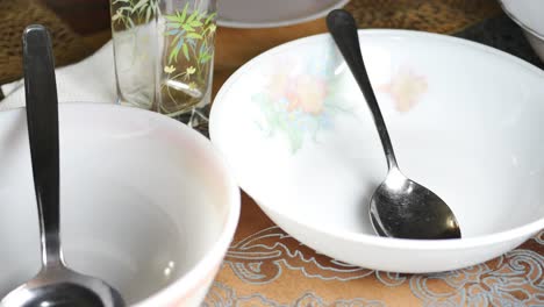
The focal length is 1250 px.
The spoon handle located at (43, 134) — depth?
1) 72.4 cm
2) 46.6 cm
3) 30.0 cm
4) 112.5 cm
1) 72.4 cm
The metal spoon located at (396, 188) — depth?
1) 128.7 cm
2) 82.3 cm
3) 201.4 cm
2) 82.3 cm
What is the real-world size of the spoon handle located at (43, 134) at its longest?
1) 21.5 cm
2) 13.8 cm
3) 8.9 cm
2) 13.8 cm
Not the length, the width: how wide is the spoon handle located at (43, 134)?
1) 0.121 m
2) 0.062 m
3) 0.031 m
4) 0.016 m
4) 0.016 m
